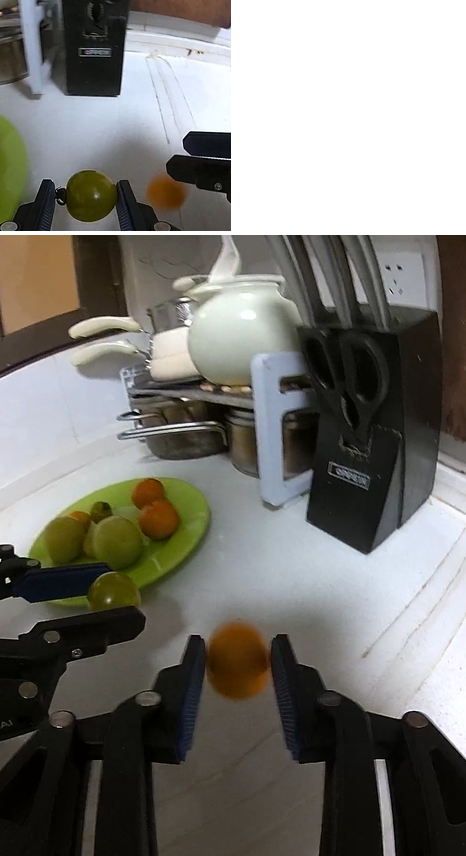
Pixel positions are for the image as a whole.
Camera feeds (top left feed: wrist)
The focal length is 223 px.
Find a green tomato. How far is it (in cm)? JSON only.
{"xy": [90, 195], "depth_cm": 10.5}
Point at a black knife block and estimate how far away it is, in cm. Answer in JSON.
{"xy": [93, 29], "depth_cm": 26.3}
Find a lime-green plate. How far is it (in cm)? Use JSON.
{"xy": [11, 144], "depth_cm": 23.2}
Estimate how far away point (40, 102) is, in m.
0.317
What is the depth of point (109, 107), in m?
0.307
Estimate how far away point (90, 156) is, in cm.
24.3
